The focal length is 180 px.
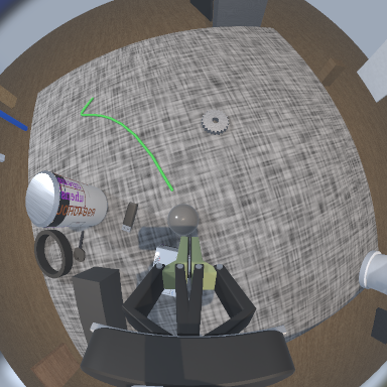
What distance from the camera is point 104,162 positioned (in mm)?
273

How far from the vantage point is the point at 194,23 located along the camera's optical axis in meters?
1.439

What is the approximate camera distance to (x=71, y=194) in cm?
16.9

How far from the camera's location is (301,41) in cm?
141.7

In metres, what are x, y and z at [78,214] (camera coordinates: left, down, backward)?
(0.143, 0.026, -0.183)

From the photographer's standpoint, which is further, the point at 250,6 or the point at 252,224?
the point at 250,6

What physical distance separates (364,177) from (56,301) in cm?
72.4

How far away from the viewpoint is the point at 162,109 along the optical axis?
0.934ft

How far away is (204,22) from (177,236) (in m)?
2.501

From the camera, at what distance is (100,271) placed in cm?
22.5

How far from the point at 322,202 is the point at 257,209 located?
0.134 meters

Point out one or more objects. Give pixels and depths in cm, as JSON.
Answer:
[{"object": "plug", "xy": [129, 217], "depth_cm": 25.0}, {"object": "ball", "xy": [182, 219], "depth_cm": 21.6}, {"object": "gear", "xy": [214, 117], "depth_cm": 27.0}, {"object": "key", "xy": [79, 250], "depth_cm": 24.9}, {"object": "can", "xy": [64, 202], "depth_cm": 15.3}, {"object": "block", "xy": [99, 298], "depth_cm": 17.8}]

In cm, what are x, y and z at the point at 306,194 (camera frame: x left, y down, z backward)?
(-19.7, 0.1, -26.1)

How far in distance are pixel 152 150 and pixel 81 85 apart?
276mm

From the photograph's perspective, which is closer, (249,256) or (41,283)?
(249,256)

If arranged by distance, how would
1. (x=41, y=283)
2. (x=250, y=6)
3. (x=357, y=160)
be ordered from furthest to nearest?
(x=41, y=283) > (x=250, y=6) > (x=357, y=160)

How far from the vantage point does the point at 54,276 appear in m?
0.221

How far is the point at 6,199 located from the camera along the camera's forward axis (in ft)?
3.826
